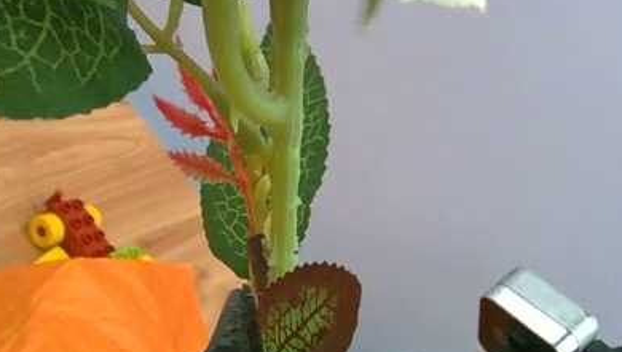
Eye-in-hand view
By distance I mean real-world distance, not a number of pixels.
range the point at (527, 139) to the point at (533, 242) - 11 cm.
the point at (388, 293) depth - 80 cm.
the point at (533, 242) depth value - 74 cm.
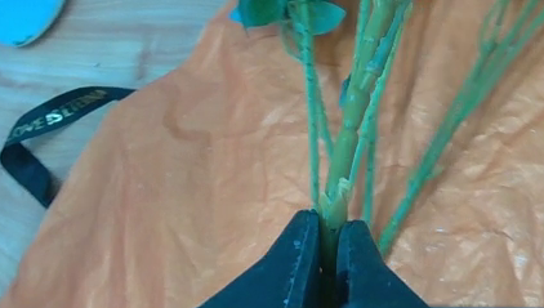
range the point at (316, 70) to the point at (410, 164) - 9 cm.
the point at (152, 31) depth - 46 cm.
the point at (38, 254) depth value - 42 cm.
